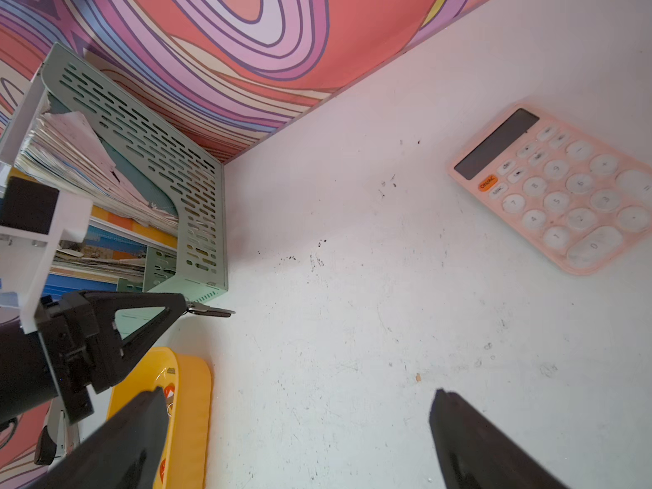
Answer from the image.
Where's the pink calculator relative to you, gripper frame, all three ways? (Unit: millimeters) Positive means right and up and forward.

(224, 21, 159)

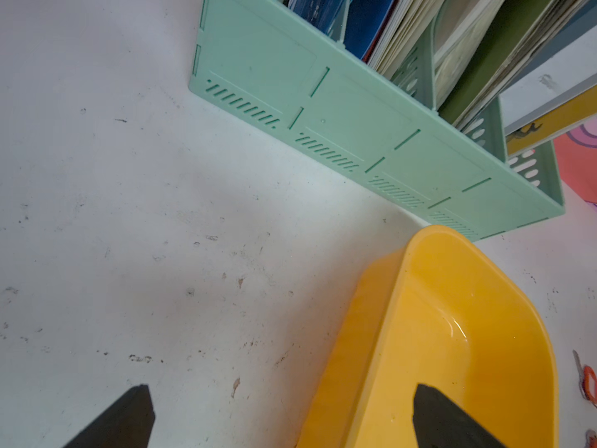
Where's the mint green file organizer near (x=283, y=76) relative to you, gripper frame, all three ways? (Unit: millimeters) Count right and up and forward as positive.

(2, 98, 158)

